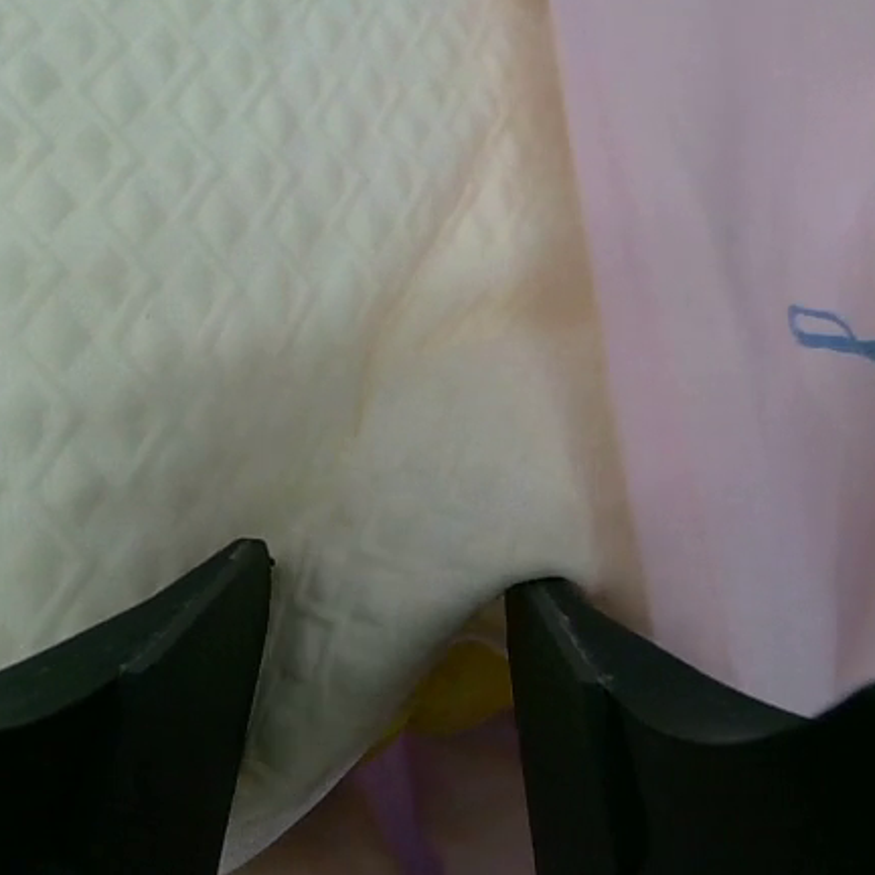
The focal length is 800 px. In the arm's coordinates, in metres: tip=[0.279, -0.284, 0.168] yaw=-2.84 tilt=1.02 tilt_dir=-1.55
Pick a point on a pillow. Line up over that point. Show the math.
Pillow: at (71, 288)
Going straight down, the gripper lands at: (382, 566)
Gap right in the image ≈ -0.056 m
Gap up in the image ≈ 0.049 m
Image right, in the arm's axes = (cos(yaw), sin(yaw)) = (cos(-2.84), sin(-2.84)) = (-0.955, -0.297)
Image up, in the arm's axes = (-sin(yaw), cos(yaw)) = (0.297, -0.955)
Move = gap right · image right + gap up · image up = -0.056 · (-0.955, -0.297) + 0.049 · (0.297, -0.955) = (0.068, -0.030) m
Goal = tip + move = (0.279, -0.284) + (0.068, -0.030) = (0.347, -0.314) m
Length of the move = √(0.068² + (-0.030)²) = 0.074 m
Lined up to begin with (within 0.02 m)? 0.074 ≥ 0.02, so no
